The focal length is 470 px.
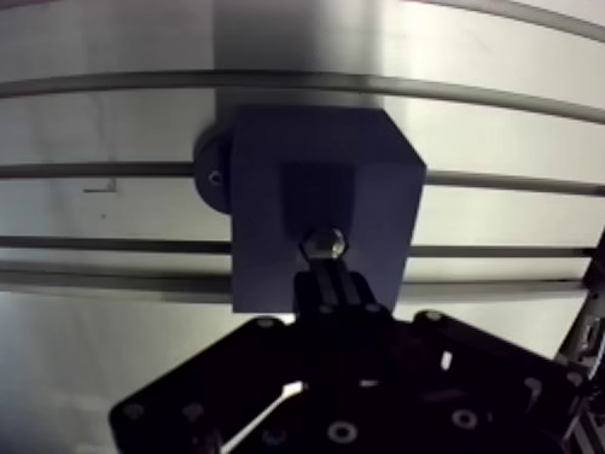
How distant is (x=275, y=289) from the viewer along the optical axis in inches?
7.63

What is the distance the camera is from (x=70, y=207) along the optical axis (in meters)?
0.244

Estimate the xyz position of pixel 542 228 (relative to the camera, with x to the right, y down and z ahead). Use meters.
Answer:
(0.161, 0.001, 0.280)

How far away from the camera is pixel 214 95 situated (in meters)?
0.219

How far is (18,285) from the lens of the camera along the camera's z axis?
26.3cm

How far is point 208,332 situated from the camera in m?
0.290

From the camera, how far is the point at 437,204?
0.863 feet

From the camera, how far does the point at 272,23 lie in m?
0.203

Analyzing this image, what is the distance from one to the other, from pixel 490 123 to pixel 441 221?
0.215 ft

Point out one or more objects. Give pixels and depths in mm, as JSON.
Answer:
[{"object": "slotted aluminium table", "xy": [38, 120], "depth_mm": 214}, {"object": "small shiny metal hex-headed bolt", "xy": [324, 245], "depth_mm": 185}, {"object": "dark blue rectangular plastic block", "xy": [273, 157], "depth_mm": 169}]

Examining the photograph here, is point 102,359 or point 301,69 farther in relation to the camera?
point 102,359

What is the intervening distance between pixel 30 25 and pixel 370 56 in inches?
6.73

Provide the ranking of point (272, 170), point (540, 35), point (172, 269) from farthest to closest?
1. point (172, 269)
2. point (540, 35)
3. point (272, 170)

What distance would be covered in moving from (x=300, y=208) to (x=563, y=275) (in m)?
0.238

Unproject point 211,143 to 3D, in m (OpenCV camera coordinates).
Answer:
(-0.045, -0.042, 0.226)

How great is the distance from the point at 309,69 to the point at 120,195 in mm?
124

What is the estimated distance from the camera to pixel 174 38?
0.201 m

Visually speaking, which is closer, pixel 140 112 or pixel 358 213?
pixel 358 213
